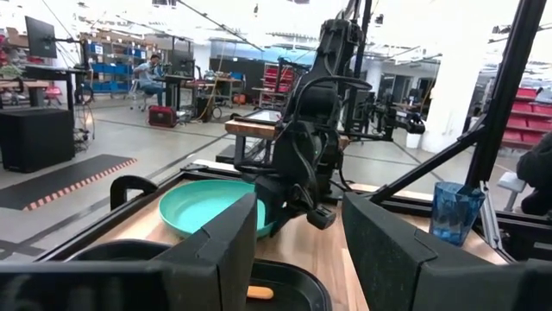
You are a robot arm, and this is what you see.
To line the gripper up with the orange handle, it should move 3.8 cm to the left and 24.3 cm down.
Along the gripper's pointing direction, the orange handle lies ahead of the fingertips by 19.2 cm.
